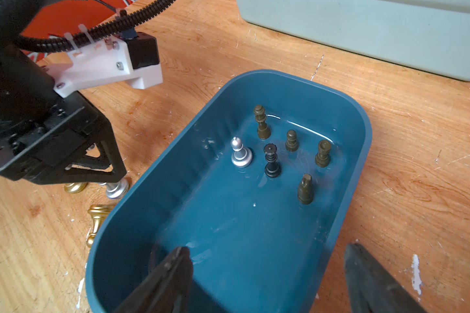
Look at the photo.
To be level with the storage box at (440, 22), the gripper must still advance 21.6 cm.
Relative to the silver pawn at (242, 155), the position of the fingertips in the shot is lower.
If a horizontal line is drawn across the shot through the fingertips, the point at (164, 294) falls below it.
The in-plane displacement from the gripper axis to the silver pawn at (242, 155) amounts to 3.1 cm to the left and 5.0 cm down.
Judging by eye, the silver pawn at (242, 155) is 25.7 cm from the camera.
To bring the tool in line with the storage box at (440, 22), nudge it right.
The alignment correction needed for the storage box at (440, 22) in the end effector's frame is 19.6 cm to the right and 8.1 cm up.
